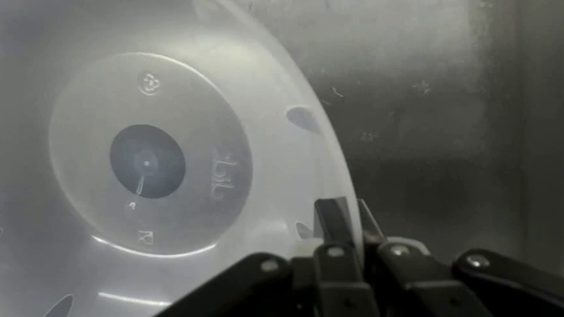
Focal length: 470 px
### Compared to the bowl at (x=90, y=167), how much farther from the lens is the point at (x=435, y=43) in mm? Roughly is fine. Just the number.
85

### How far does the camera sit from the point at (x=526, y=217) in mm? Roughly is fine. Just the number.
325

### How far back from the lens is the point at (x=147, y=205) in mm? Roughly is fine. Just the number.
241

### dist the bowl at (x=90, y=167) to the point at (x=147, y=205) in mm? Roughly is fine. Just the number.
34

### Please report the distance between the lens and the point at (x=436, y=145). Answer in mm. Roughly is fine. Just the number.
335

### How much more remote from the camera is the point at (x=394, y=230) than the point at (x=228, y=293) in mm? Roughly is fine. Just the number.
252

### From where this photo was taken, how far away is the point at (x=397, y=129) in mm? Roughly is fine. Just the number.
342

